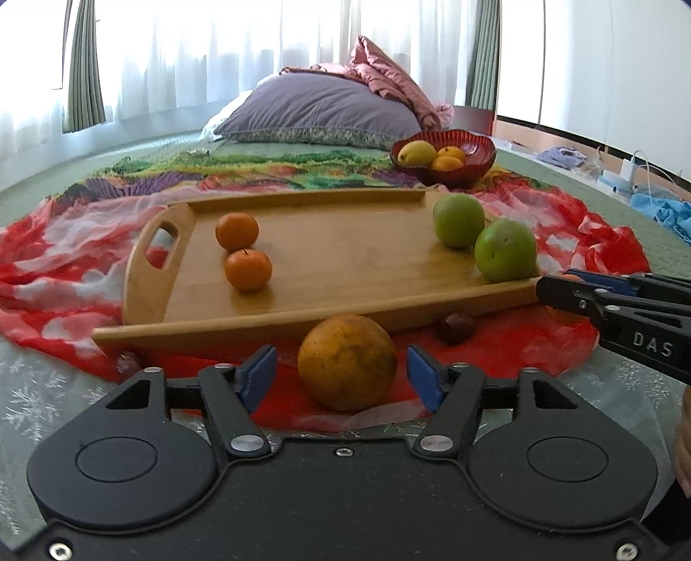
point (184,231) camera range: 31.4 centimetres
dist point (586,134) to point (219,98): 171.3 centimetres
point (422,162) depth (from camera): 57.3 centimetres
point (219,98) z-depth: 137.8 centimetres
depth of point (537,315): 23.4 centimetres
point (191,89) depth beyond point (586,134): 36.0 centimetres
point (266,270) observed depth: 23.5 centimetres
